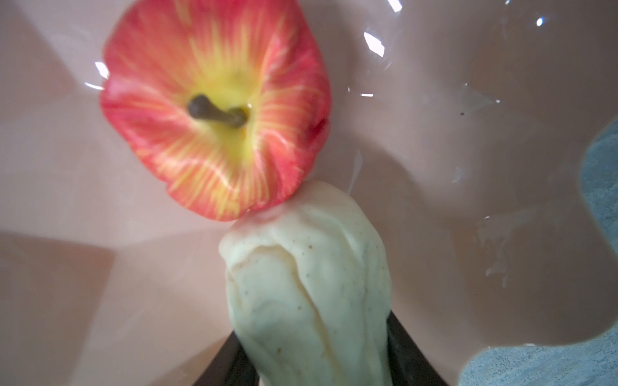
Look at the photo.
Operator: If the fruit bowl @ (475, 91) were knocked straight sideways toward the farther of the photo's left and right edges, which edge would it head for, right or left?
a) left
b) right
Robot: a) left
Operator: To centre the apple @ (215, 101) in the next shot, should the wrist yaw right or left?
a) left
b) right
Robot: a) left
